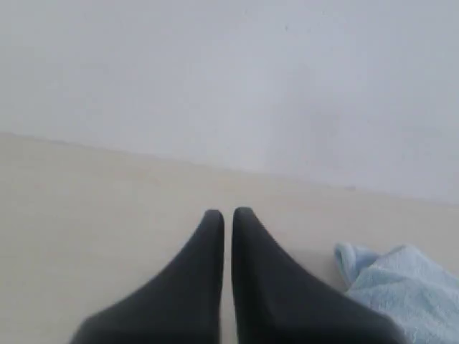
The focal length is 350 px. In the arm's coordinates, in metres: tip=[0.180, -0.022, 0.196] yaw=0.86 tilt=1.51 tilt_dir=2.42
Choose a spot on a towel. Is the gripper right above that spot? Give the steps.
Towel: at (402, 287)
Where the gripper would land: below the picture
Offset right in the picture ≈ 0.218 m
Offset up in the picture ≈ 0.185 m
Picture right, in the arm's axes = (cos(yaw), sin(yaw)) = (cos(0.86), sin(0.86)) = (0.652, 0.758)
Picture up, in the arm's axes = (-sin(yaw), cos(yaw)) = (-0.758, 0.652)
Move = offset right × picture right + offset up × picture up = 0.218 × (0.652, 0.758) + 0.185 × (-0.758, 0.652) = (0.002, 0.286) m
Target = tip + move = (0.180, -0.022) + (0.002, 0.286) = (0.182, 0.264) m
Distance to move = √(0.002² + 0.286²) = 0.286 m
Lined up (within 0.02 m)? 0.286 ≥ 0.02, so no
